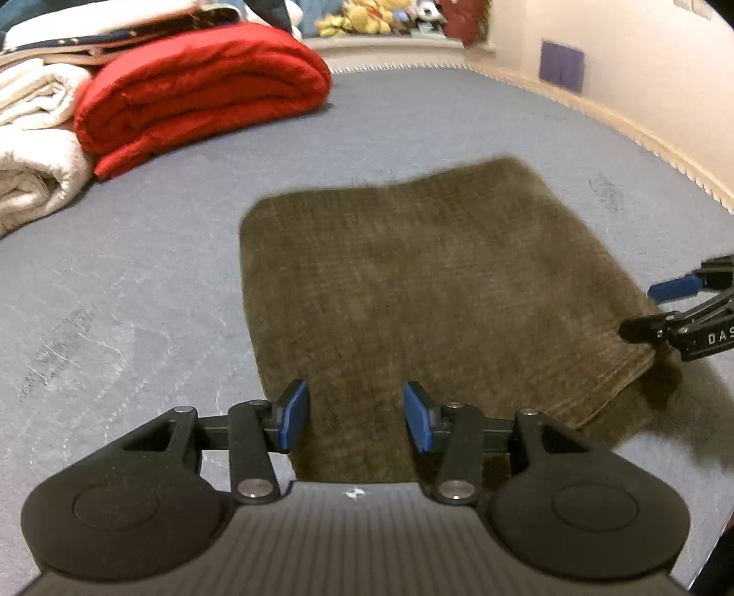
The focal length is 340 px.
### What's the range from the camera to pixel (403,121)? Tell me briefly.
The z-distance from the camera to pixel (403,121) is 631mm.

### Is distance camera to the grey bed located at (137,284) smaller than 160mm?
no

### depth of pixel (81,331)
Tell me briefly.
The picture puts pixel (81,331) at a depth of 279mm.

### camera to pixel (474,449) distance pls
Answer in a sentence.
The distance between the camera and pixel (474,449) comes out to 76mm.

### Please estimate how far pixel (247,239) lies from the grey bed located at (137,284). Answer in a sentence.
Measured point to point, pixel (247,239) and the grey bed located at (137,284) are 203mm apart.

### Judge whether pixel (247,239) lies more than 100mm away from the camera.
yes

